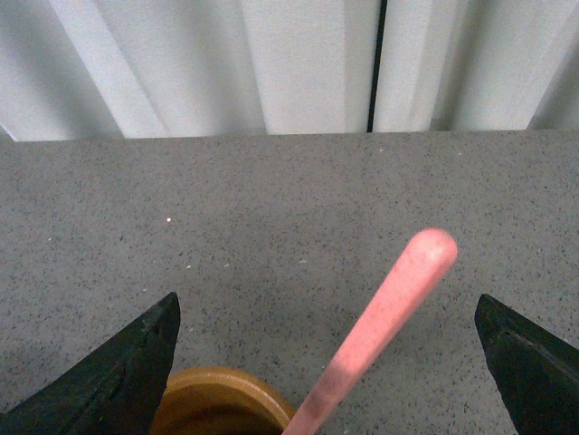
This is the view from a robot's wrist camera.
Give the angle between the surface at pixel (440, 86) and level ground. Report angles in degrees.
Approx. 89 deg
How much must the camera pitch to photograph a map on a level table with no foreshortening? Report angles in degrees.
Approx. 41 deg
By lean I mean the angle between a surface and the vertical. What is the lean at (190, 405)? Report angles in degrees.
Approx. 5 deg
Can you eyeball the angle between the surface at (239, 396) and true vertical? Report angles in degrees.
Approx. 10 deg
